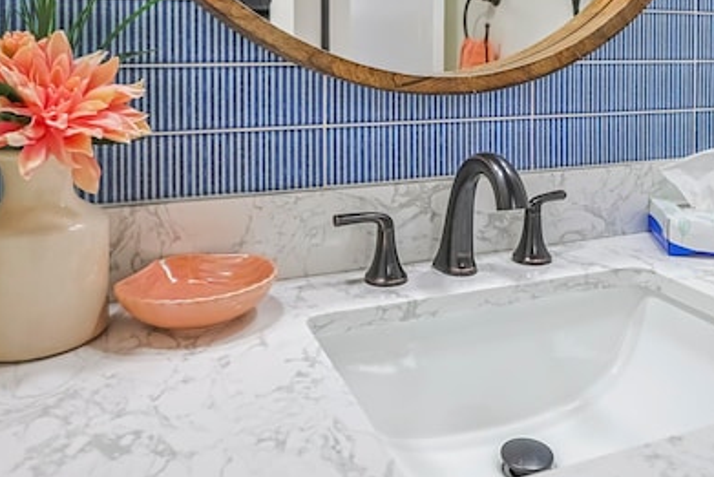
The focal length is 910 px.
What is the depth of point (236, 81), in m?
0.856
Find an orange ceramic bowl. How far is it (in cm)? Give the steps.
Pixel: (196, 289)
Edges: (115, 298), (276, 273)
Size in the image = √((276 − 115)² + (298 − 273)²) = 163 px
True size ≈ 13.9 cm
Distance from the camera = focal length × true size ÷ size in the image = 910 × 13.9 ÷ 163 = 77.6 cm
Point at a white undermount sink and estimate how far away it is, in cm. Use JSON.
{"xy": [563, 370], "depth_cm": 89.5}
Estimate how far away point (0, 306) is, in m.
0.684
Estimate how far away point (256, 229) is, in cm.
87.3
